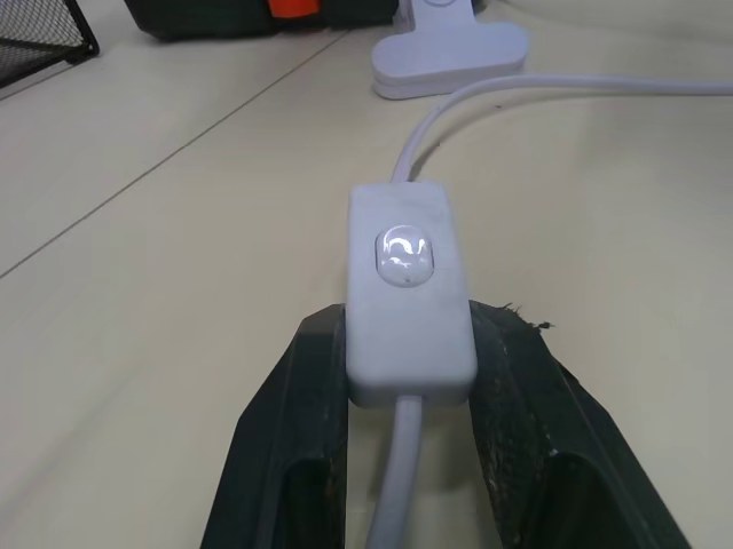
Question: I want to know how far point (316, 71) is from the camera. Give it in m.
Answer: Approx. 0.249 m

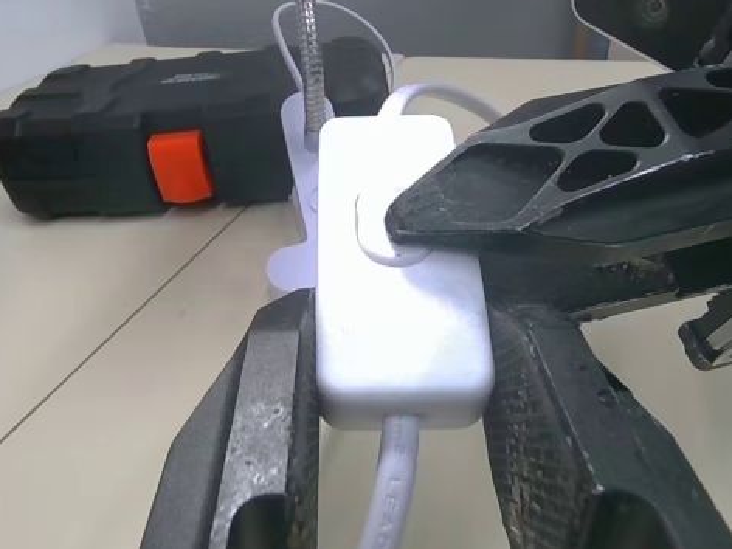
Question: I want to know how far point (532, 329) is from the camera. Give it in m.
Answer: Approx. 0.075 m

